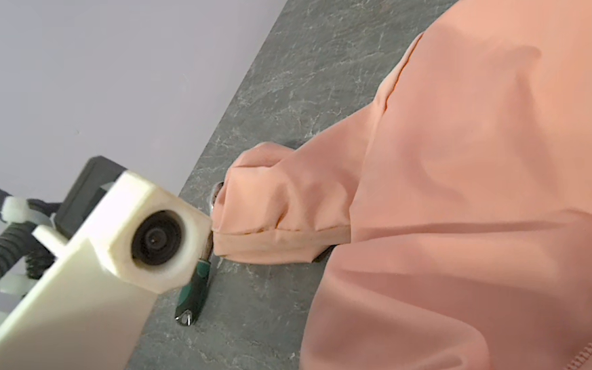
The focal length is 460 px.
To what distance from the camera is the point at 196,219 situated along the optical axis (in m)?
0.17

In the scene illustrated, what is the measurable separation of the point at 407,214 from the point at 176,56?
484 mm

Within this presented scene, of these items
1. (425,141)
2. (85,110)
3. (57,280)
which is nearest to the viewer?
(57,280)

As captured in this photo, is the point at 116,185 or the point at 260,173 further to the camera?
the point at 260,173

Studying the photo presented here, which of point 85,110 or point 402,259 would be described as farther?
point 85,110

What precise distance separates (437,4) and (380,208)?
0.833 ft

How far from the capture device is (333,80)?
519mm

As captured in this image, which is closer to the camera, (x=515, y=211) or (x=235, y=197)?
(x=515, y=211)

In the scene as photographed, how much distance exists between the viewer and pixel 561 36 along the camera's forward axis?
11.22 inches

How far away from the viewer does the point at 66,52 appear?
58.9cm

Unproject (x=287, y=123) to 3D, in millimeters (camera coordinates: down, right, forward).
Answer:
(-65, -7, 541)

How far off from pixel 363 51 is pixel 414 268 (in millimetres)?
305

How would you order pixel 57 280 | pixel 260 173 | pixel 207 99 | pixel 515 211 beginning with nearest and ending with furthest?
pixel 57 280, pixel 515 211, pixel 260 173, pixel 207 99

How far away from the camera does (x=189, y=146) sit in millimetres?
685

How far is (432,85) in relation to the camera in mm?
341

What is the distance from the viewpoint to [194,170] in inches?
25.16

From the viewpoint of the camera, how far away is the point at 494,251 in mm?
242

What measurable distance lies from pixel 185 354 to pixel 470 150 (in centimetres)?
33.1

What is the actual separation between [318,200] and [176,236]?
196 millimetres

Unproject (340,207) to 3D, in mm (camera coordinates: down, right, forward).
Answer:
(17, 36, 352)

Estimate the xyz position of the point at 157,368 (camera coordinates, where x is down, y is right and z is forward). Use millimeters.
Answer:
(181, -142, 477)

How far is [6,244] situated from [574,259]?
9.89 inches

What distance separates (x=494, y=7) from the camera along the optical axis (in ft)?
1.12
